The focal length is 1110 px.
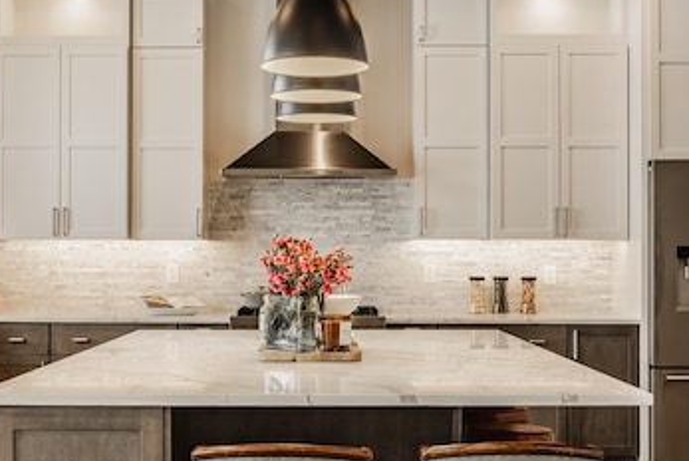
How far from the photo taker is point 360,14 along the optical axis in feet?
23.4

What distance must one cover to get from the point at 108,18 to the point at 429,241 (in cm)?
248

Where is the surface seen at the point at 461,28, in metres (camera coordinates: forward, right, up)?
(6.78, 0.71, 1.22)

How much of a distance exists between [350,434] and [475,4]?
4.07 m

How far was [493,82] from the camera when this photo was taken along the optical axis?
6704mm

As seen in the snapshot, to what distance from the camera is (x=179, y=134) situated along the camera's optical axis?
6717 mm

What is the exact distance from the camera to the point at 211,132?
7087 mm

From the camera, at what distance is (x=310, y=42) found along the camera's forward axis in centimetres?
378

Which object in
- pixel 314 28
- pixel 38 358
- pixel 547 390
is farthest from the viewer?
pixel 38 358

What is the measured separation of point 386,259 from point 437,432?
383 centimetres

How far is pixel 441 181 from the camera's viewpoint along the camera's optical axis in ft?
22.2

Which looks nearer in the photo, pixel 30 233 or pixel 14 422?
pixel 14 422

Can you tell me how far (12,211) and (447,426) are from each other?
4170 mm

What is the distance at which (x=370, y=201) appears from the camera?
712cm

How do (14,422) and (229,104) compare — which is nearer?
(14,422)

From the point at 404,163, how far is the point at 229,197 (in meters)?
1.14

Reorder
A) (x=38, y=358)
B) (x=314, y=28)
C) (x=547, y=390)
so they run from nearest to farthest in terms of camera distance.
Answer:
(x=547, y=390), (x=314, y=28), (x=38, y=358)

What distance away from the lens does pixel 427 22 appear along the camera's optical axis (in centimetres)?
679

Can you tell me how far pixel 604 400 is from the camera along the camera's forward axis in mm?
2880

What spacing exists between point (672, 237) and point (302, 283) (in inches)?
128

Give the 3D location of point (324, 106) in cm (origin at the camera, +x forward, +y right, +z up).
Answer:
(595, -11, 66)

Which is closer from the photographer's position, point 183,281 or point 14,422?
point 14,422

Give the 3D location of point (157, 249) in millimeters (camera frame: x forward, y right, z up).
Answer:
(7094, -1203, -122)
